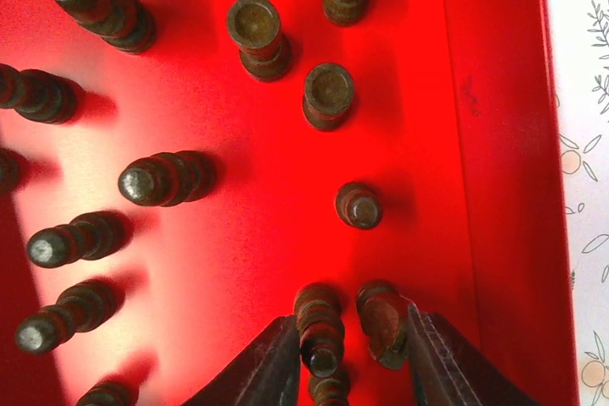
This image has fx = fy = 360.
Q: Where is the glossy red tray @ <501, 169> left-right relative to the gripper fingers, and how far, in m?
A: Right: 0.039m.
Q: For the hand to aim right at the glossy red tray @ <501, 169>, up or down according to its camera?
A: Up.
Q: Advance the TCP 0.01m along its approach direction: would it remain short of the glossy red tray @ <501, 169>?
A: Yes.
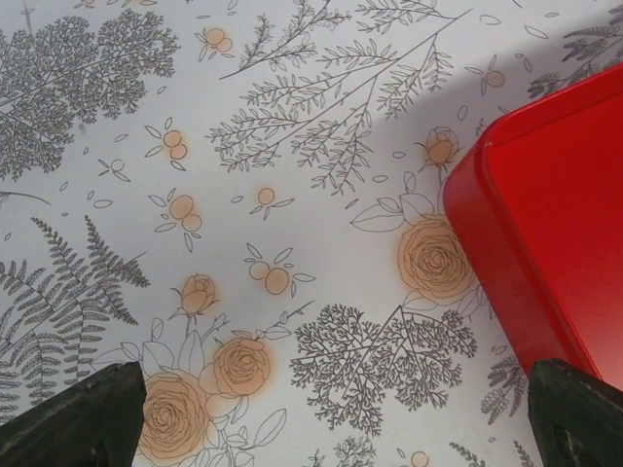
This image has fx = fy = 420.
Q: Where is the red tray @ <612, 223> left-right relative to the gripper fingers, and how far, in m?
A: Right: 0.132m.
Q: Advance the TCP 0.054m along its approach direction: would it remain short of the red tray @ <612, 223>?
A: Yes.
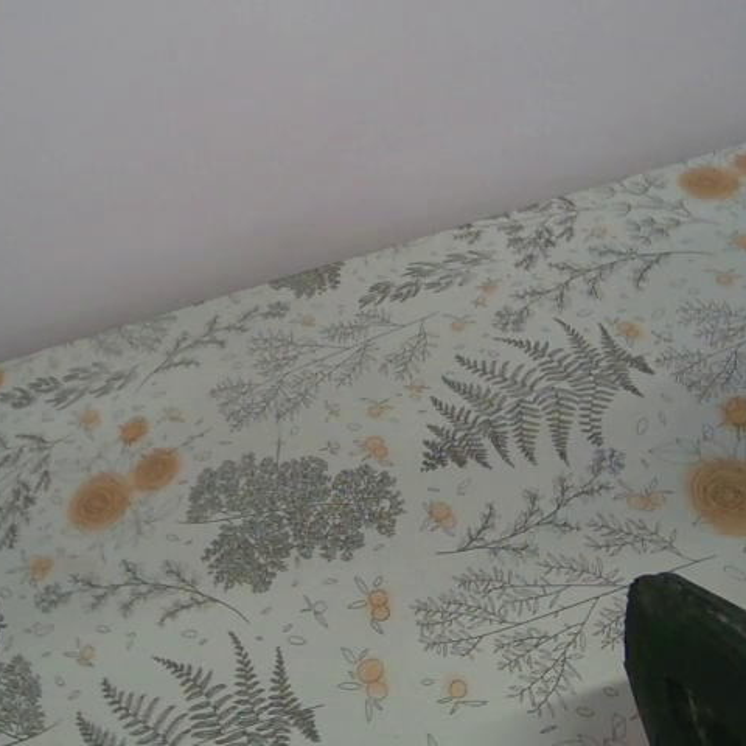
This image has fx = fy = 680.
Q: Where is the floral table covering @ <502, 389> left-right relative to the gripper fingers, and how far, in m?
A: Right: 0.126m.
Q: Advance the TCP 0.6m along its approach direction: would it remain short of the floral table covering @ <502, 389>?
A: No.
